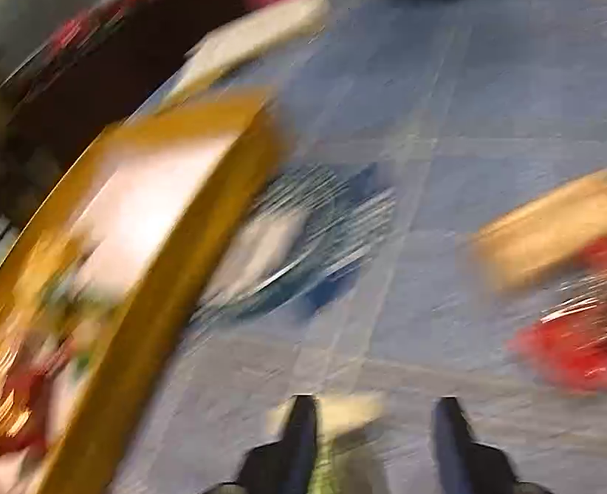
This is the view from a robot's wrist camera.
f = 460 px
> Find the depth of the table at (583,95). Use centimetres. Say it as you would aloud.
Twenty-three centimetres
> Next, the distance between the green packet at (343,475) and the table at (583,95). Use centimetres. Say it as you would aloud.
Twenty-six centimetres
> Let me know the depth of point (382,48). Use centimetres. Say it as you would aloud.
Thirty-eight centimetres
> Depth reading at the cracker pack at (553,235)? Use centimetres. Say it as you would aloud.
Seventeen centimetres
